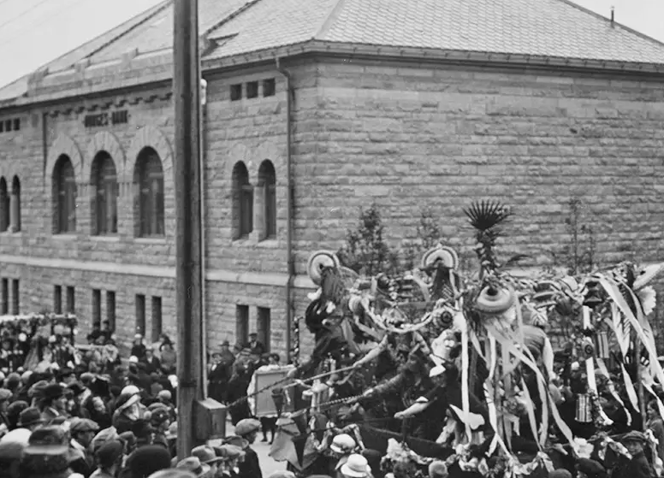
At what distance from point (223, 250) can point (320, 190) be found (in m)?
4.16

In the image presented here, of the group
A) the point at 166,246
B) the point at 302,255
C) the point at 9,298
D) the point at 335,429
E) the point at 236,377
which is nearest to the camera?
the point at 335,429

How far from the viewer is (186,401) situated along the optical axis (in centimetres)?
1061

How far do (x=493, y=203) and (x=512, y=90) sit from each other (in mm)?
3190

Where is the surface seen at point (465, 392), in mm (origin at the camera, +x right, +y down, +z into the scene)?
(1471, 1682, 12510)

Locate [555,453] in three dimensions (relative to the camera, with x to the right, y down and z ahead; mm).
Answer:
(2585, 2481, 13128)

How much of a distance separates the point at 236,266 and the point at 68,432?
15620mm

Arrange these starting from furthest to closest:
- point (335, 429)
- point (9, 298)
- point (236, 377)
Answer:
1. point (9, 298)
2. point (236, 377)
3. point (335, 429)

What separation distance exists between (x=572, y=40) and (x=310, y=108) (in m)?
7.13

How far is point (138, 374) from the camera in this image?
1800 centimetres

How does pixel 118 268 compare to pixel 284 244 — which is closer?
pixel 284 244

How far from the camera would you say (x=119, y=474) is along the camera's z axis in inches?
372

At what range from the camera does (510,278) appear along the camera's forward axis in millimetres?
13713

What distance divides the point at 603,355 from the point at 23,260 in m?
26.4

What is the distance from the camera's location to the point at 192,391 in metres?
10.6

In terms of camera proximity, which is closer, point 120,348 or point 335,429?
point 335,429

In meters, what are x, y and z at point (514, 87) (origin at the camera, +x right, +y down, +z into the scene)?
(4.08, -3.38, 25.41)

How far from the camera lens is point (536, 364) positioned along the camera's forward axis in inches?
518

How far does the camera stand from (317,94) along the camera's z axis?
23708mm

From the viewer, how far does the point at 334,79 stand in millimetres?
23762

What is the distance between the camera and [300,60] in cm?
2395

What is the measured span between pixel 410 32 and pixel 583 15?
6489 millimetres
